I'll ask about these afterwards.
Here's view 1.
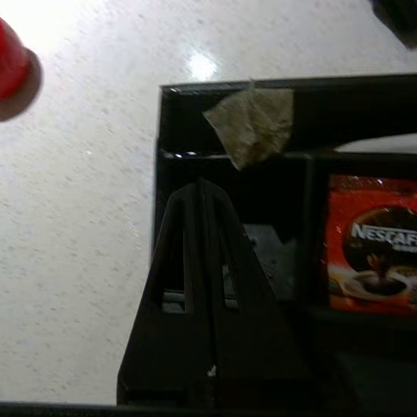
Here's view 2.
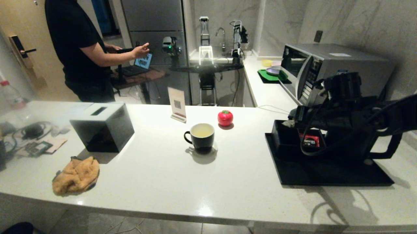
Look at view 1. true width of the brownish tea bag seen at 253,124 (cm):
4
